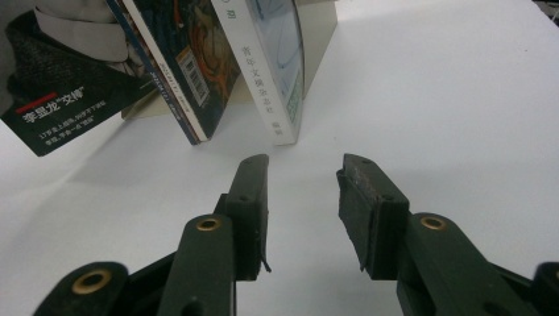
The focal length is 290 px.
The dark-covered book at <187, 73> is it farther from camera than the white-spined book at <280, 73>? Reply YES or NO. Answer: YES.
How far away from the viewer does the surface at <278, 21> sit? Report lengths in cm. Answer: Roughly 16.9 centimetres.
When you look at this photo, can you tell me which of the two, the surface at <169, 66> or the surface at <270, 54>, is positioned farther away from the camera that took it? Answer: The surface at <169, 66>.
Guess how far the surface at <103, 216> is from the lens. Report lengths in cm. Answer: Roughly 20.2 centimetres.
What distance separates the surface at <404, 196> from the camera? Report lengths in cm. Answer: Roughly 7.2 centimetres.
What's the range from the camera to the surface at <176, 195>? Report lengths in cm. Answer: Roughly 19.6 centimetres.
